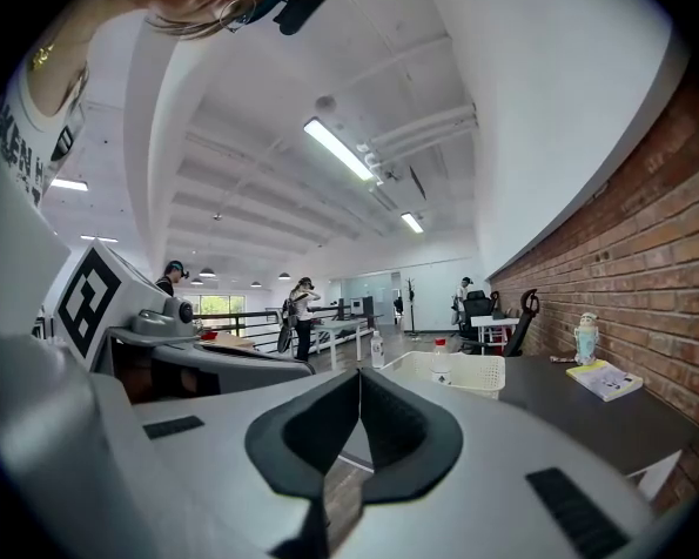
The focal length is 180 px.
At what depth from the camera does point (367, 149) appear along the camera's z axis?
1768 millimetres

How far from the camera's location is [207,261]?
17.293ft

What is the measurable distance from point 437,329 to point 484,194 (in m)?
3.786

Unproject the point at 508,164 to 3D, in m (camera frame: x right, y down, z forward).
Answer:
(1.184, -0.880, 0.911)

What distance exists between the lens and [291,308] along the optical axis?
8.949 ft

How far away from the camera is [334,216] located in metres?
5.013

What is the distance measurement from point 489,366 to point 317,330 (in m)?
2.564

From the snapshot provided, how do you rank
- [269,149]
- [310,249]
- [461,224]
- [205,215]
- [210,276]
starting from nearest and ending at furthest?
[269,149]
[205,215]
[461,224]
[210,276]
[310,249]

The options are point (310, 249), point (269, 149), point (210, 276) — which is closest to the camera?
point (269, 149)

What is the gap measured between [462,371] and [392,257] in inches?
208.23

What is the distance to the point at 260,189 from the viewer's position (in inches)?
137.09

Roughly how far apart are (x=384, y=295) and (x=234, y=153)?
517.6cm

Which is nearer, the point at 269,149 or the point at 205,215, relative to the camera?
the point at 269,149

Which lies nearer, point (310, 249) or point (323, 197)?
point (323, 197)

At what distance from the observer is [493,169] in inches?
50.81

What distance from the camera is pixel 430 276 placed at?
493.3cm

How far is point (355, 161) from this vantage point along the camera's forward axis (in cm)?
207.3

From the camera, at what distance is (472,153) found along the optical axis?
6.432ft

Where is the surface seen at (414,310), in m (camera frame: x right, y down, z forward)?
(1.952, 0.946, 5.111)

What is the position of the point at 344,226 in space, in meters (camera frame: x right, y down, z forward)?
(-0.161, -1.739, 5.638)

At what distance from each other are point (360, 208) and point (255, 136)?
2870mm

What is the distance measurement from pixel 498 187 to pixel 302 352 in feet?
11.389

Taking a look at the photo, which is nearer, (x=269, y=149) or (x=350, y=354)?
(x=269, y=149)
